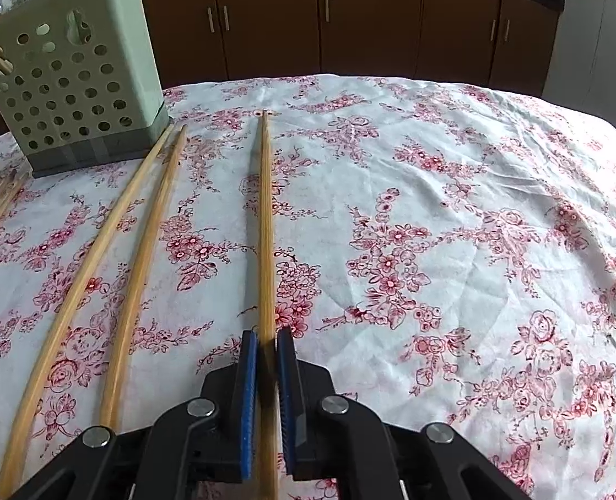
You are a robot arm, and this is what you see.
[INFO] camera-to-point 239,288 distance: 14.8 cm
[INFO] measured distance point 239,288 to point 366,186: 9.9 cm
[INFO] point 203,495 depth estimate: 9.0 cm
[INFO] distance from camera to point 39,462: 8.5 cm
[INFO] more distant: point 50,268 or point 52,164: point 52,164
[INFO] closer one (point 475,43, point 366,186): point 366,186
